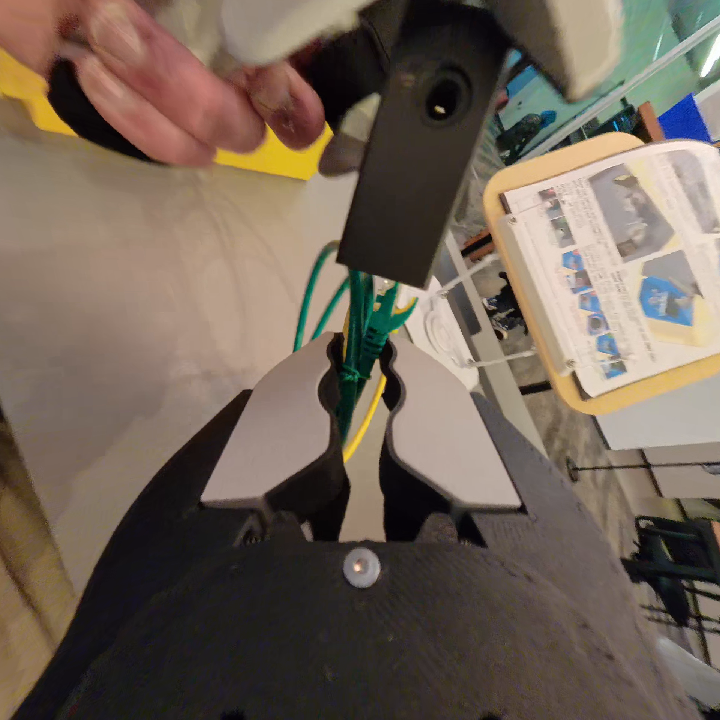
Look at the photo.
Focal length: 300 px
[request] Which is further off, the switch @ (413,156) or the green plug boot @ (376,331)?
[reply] the green plug boot
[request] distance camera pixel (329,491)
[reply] 7.3 cm
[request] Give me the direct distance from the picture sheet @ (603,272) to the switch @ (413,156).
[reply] 44.3 cm
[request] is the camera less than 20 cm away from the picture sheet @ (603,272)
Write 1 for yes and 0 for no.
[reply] 0
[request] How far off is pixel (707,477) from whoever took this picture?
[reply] 472.7 cm
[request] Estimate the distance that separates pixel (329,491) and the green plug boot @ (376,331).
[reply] 6.0 cm
